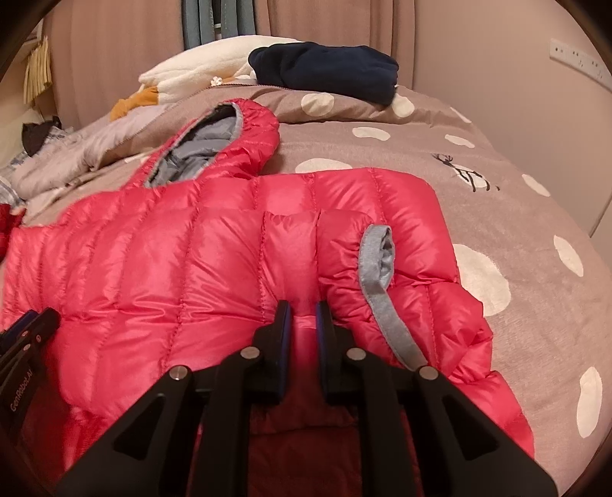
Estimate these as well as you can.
Please report the distance between the lens and the spot at x=145, y=114. A rough figure will do.
about 13 in
Could you estimate how far the spot at x=440, y=101 is from the camera? A rough figure will do.
about 18 in
camera distance: the spot at x=207, y=373 less than the spot at x=181, y=355?
yes
From the camera, how far is the spot at x=411, y=306? A rough figure will do.
about 4 in
Need depth of the spot at x=345, y=270 from the camera. A rough figure will do.
about 4 in
Estimate how far from the lens the spot at x=220, y=323 is. A rough figure will do.
about 4 in
How far from the spot at x=181, y=355 is the spot at x=145, y=114? A rough figure will do.
about 19 in
